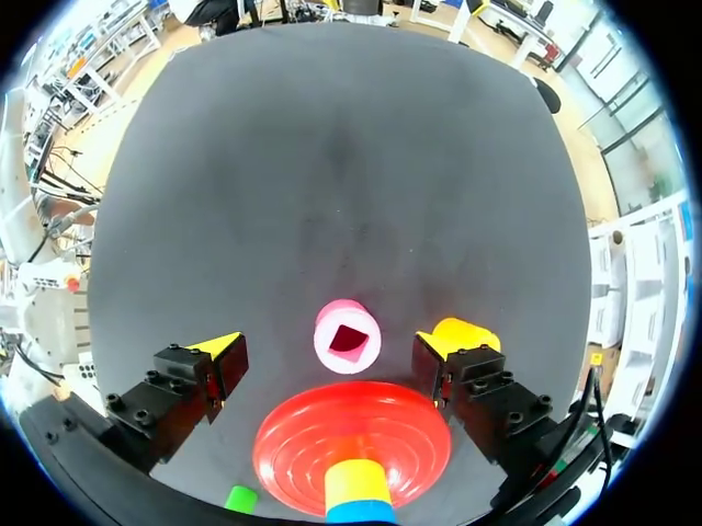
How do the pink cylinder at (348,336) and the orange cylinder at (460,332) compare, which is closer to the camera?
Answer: The pink cylinder.
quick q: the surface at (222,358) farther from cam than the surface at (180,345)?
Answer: No.
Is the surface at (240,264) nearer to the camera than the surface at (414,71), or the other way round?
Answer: The surface at (240,264).
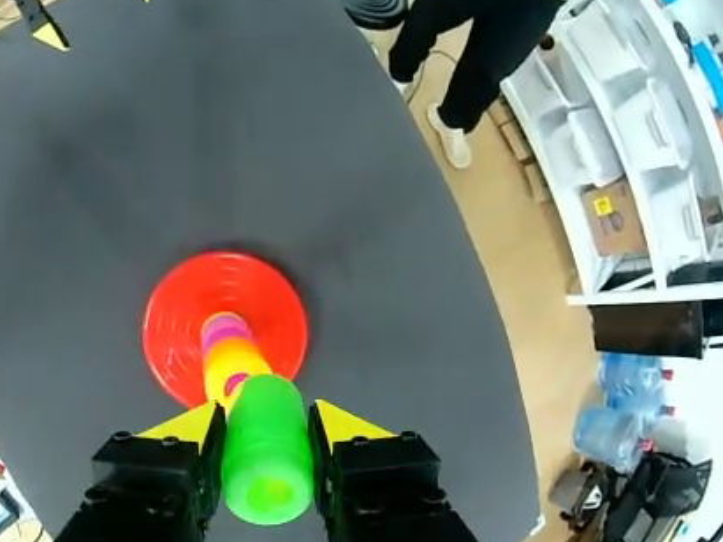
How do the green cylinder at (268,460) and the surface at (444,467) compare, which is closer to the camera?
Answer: The green cylinder at (268,460).
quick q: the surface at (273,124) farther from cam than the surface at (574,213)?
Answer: No.
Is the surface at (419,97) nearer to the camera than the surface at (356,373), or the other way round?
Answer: The surface at (356,373).
